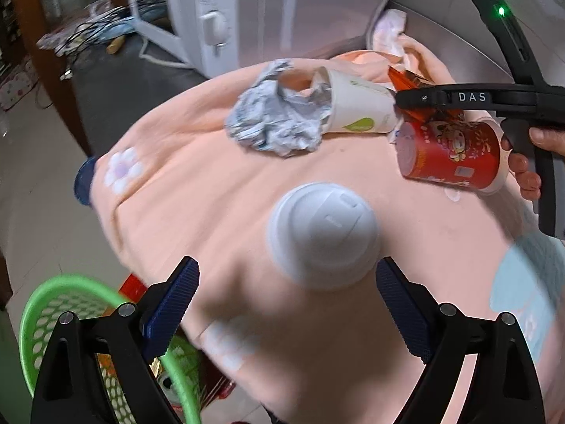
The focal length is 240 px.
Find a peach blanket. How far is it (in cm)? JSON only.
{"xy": [191, 191], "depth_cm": 19.6}
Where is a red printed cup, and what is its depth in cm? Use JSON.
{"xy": [448, 156], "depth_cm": 18.4}
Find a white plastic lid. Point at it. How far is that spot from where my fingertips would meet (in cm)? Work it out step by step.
Where the fingertips would meet: at (287, 256), depth ≈ 13.1 cm
White plastic lid: at (323, 240), depth ≈ 17.2 cm
Ahead = object depth − fingertip depth = 17.2 − 13.1 = 4.1 cm
Right of the fingertips ≈ 2.6 cm
Down from the fingertips ≈ -0.1 cm
Total distance = √(ahead² + right² + down²) = √(4.1² + 2.6² + (-0.1)²) = 4.9 cm
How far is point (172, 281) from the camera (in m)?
0.084
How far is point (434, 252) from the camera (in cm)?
19.0
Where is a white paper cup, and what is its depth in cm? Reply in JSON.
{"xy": [358, 107], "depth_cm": 20.6}
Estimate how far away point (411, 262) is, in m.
0.183
